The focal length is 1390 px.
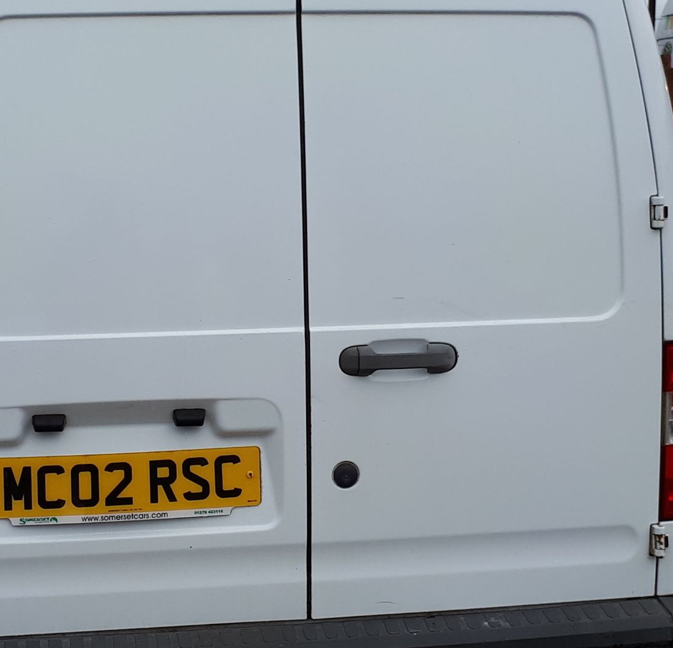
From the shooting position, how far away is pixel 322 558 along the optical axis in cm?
316

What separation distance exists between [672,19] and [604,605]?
38.4ft

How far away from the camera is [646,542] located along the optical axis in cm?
329

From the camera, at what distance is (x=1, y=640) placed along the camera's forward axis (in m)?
3.06

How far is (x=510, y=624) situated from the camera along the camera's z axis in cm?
320

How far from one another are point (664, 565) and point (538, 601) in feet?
1.03

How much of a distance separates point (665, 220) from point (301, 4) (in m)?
0.96

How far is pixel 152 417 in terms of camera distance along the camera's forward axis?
9.99ft

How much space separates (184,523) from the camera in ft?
10.1

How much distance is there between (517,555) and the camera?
324 cm

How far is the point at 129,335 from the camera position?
3.00m

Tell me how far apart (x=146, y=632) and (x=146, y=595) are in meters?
0.08

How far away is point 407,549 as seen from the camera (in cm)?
320

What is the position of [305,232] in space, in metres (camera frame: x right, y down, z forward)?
(-0.07, -0.20, 3.05)

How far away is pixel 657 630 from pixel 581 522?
11.7 inches

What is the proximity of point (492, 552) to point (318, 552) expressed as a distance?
41cm

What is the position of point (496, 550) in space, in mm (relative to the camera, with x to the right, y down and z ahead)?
(367, 523, 3236)

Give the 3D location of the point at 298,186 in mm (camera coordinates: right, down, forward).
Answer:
(-83, -301, 3038)
